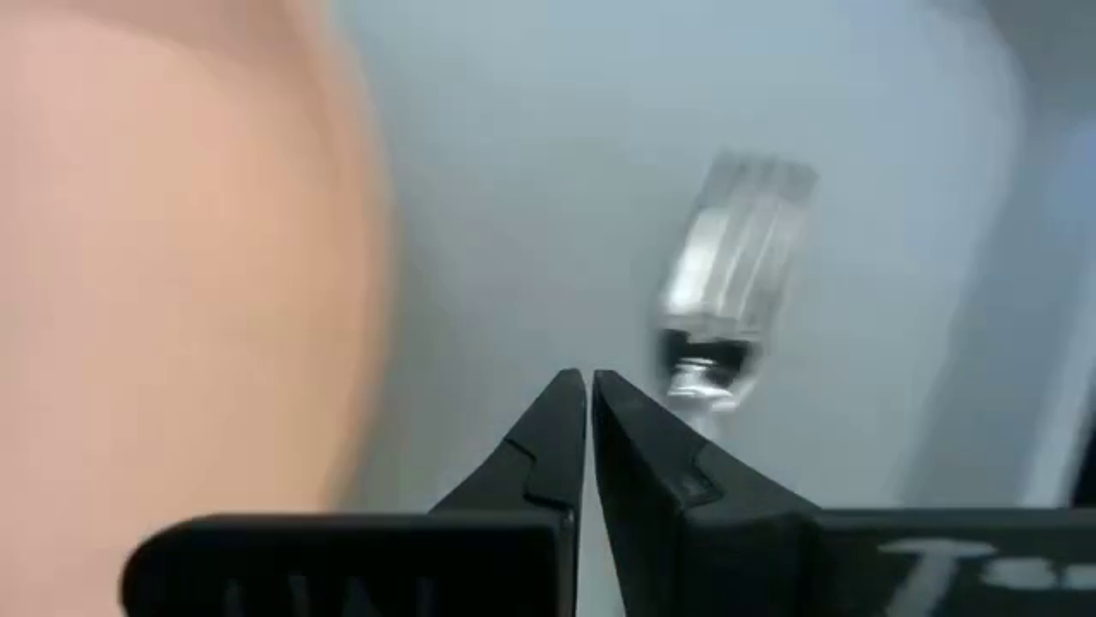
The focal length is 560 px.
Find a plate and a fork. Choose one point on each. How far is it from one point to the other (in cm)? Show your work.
Plate: pixel (172, 257), depth ≈ 16.2 cm
Fork: pixel (728, 281), depth ≈ 16.4 cm
Difference across the image ≈ 16.4 cm
Depth difference = 16.4 - 16.2 = 0.2 cm
Straight-line distance = √(difference across the image² + depth difference²) = √(16.4² + 0.2²) = 16.4 cm
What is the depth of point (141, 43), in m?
0.166
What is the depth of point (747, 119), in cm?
17.2
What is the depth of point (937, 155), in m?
0.169
